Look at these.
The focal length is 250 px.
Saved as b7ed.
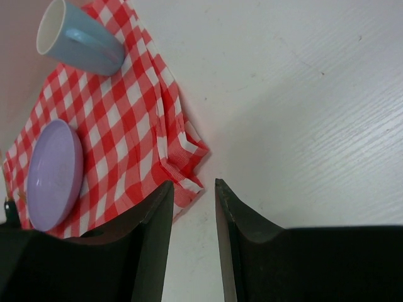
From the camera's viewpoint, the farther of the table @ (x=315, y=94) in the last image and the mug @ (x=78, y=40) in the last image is the mug.
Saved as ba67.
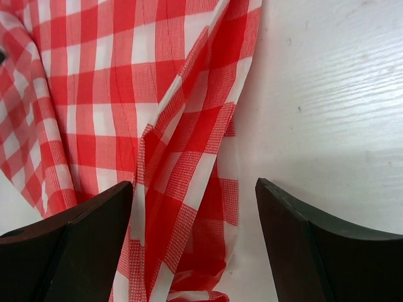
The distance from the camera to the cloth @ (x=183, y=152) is 161 millimetres.
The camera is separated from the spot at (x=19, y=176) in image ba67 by 344 millimetres.
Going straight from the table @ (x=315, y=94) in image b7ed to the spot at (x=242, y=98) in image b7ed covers 70 millimetres.
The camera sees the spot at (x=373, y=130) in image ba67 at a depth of 136 millimetres.
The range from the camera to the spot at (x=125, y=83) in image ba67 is 225 millimetres.
